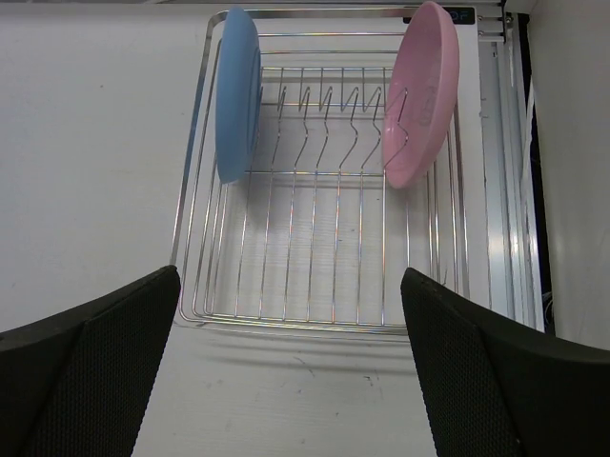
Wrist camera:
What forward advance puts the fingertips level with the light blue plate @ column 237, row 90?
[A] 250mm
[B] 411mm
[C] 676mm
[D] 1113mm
A
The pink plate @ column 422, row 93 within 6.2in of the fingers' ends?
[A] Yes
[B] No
B
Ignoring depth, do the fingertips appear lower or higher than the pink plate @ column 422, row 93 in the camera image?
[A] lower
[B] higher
A
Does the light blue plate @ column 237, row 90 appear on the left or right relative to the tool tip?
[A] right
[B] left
B
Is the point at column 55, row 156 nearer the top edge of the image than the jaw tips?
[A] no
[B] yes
B
